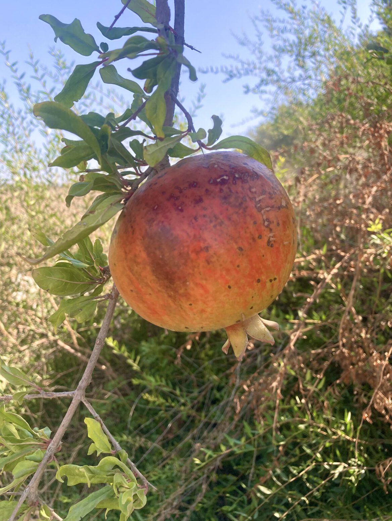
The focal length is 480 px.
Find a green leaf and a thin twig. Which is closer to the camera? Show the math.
Green leaf: at (84, 226), depth: about 20.0 cm
Thin twig: at (117, 445), depth: about 24.8 cm
Compare the depths: 20.0 < 24.8
Closer to the camera: green leaf
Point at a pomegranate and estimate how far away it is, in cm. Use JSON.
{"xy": [205, 247], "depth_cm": 20.3}
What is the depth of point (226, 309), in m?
0.212
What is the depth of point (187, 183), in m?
0.210
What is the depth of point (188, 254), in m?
0.205
